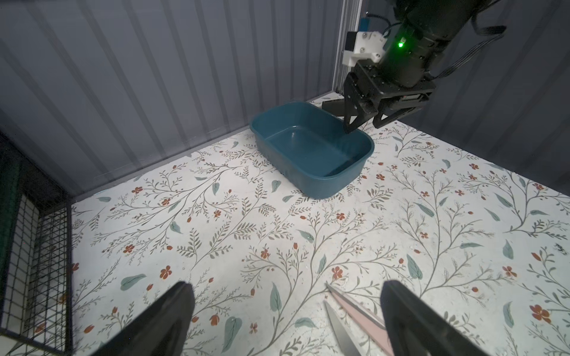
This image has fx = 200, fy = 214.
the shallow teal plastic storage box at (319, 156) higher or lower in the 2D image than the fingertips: Higher.
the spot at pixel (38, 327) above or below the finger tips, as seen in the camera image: Below.
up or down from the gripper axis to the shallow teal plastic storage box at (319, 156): Down.
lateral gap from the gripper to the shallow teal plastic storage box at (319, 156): Right by 77 millimeters.
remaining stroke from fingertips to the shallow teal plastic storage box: 353 millimeters.
